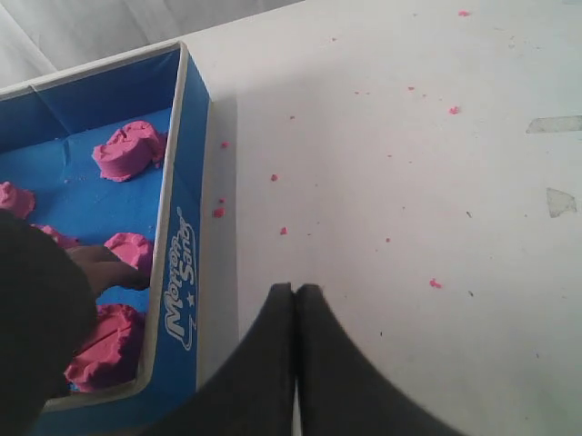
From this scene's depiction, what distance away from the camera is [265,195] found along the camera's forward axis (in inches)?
18.26

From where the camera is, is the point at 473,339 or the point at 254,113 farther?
the point at 254,113

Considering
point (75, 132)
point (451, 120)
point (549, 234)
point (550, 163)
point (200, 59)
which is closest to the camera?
point (549, 234)

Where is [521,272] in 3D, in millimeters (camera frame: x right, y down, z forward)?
(179, 58, 349)

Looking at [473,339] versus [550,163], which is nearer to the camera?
[473,339]

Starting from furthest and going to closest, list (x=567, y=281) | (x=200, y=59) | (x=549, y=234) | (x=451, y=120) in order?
1. (x=200, y=59)
2. (x=451, y=120)
3. (x=549, y=234)
4. (x=567, y=281)

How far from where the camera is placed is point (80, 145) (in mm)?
586

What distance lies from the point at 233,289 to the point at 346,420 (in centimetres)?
34.8

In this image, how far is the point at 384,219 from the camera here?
410mm

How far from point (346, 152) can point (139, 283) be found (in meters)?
0.244

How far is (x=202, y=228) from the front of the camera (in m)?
0.449

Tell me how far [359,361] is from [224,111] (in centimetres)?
52.2

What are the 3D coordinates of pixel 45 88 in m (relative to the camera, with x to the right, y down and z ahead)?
(-0.296, -0.132, 0.550)

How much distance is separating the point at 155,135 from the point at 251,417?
1.645 ft

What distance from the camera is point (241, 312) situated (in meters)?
0.384

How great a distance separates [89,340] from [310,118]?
0.321m

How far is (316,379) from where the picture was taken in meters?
0.075

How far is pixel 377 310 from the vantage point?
1.169 feet

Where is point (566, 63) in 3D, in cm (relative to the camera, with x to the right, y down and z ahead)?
(29.2, -14.2, 47.7)

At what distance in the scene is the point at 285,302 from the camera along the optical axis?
0.337 feet

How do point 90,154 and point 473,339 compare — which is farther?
point 90,154

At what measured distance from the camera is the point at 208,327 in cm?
38.2

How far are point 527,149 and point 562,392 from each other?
0.721 feet
